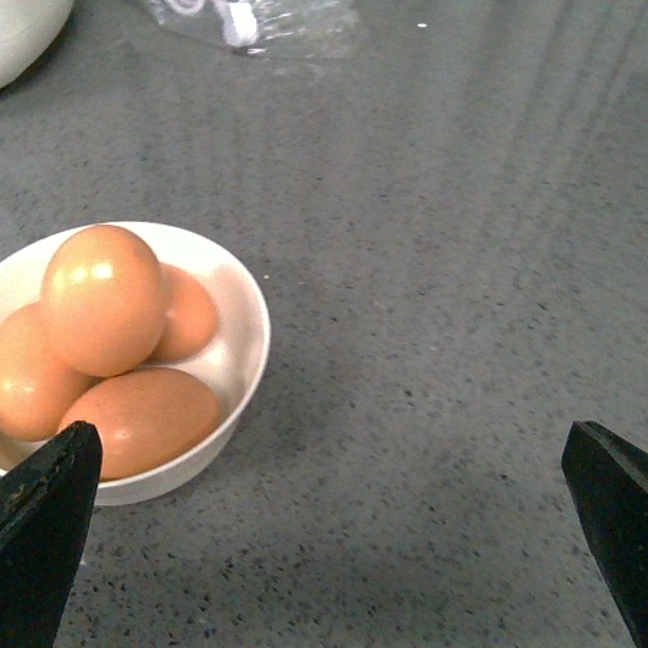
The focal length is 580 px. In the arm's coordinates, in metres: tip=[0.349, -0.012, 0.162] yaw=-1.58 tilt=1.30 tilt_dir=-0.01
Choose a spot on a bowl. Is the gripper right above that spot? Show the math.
Bowl: pixel (229, 389)
Where the gripper would land: (295, 633)
Error right in the image ≈ -0.025 m
Error up in the image ≈ 0.082 m
Image right, in the arm's axes = (cos(yaw), sin(yaw)) = (cos(-1.58), sin(-1.58)) = (-0.009, -1.000)
Image up, in the arm's axes = (-sin(yaw), cos(yaw)) = (1.000, -0.009)
Move = error right * image right + error up * image up = -0.025 * (-0.009, -1.000) + 0.082 * (1.000, -0.009) = (0.082, 0.024) m
New position = tip + move = (0.349, -0.012) + (0.082, 0.024) = (0.431, 0.012) m
Distance to move = sqrt(0.082^2 + 0.024^2) = 0.085 m
Lined up (within 0.02 m)? 0.085 >= 0.02, so no
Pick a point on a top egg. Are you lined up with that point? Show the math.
Top egg: pixel (104, 298)
Where the gripper would land: (295, 633)
Error right in the image ≈ -0.061 m
Error up in the image ≈ 0.072 m
Image right, in the arm's axes = (cos(yaw), sin(yaw)) = (cos(-1.58), sin(-1.58)) = (-0.009, -1.000)
Image up, in the arm's axes = (-sin(yaw), cos(yaw)) = (1.000, -0.009)
Move = error right * image right + error up * image up = -0.061 * (-0.009, -1.000) + 0.072 * (1.000, -0.009) = (0.073, 0.060) m
New position = tip + move = (0.349, -0.012) + (0.073, 0.060) = (0.422, 0.048) m
Distance to move = sqrt(0.073^2 + 0.060^2) = 0.094 m
Lined up (within 0.02 m)? 0.094 >= 0.02, so no
